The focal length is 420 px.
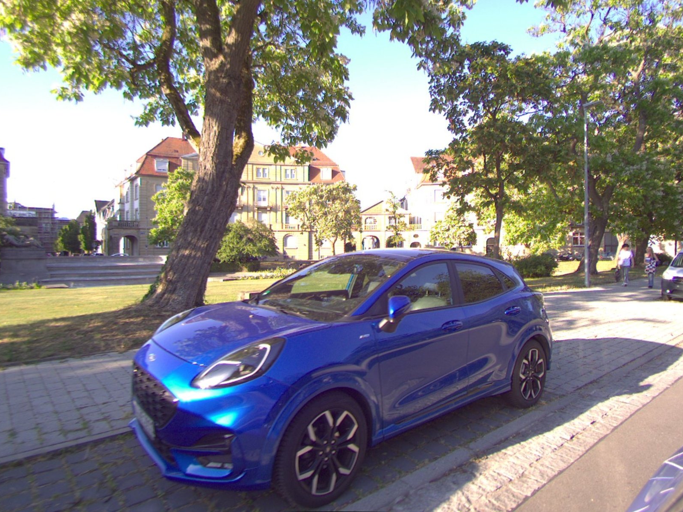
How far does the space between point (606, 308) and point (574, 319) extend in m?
2.30

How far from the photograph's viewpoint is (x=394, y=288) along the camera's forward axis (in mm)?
3211

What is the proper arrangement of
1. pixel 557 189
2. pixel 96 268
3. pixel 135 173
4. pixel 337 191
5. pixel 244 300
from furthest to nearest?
pixel 135 173, pixel 337 191, pixel 96 268, pixel 557 189, pixel 244 300

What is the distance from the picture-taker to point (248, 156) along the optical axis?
9.46 m

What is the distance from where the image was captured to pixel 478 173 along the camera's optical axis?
50.0ft

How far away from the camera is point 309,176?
7976 centimetres

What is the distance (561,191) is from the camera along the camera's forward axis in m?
26.3

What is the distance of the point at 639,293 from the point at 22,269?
4431cm

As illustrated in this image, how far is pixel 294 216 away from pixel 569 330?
60.5 m

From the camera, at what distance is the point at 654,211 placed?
28.0 meters

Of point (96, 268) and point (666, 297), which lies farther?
point (96, 268)

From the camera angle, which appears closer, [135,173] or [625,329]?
[625,329]

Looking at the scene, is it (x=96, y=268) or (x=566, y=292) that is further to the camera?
(x=96, y=268)

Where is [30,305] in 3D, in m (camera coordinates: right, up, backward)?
(-13.30, -2.02, -17.98)

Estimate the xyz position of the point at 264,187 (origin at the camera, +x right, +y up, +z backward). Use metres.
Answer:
(-14.20, 12.26, -78.03)

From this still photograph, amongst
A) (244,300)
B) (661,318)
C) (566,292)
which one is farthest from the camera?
(566,292)

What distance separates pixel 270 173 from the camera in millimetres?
78220

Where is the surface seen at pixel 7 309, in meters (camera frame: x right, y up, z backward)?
(-13.29, -2.05, -16.73)

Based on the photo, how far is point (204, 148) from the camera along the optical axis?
799 centimetres

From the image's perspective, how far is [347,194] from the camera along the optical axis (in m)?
59.5

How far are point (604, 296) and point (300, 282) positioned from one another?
12.6 metres

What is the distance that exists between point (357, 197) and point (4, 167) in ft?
174

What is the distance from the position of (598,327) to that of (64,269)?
144 ft
